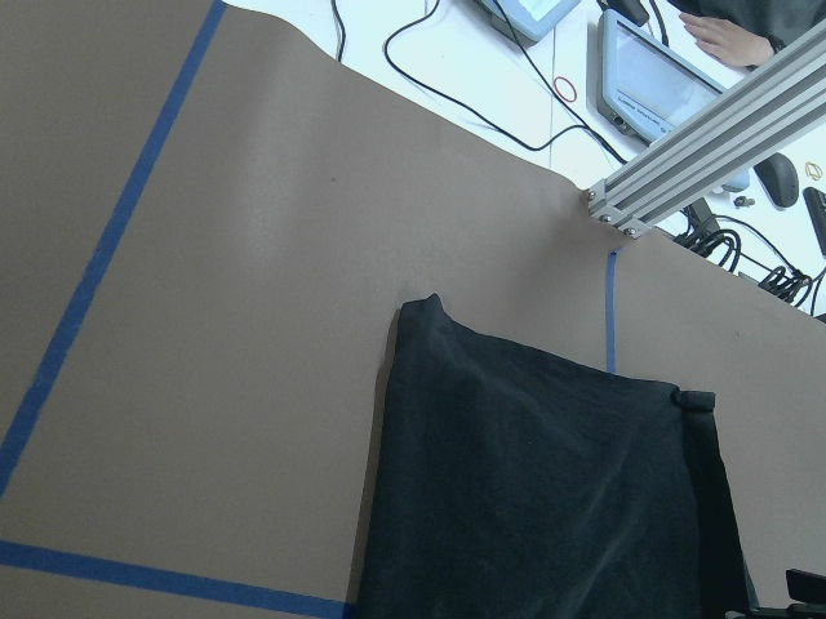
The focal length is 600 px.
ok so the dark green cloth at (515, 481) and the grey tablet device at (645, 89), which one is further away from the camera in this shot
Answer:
the grey tablet device
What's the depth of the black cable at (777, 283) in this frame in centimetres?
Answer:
81.2cm
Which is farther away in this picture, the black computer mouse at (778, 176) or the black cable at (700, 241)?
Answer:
the black computer mouse
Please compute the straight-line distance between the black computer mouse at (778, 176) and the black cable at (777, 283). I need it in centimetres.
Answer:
30.2cm
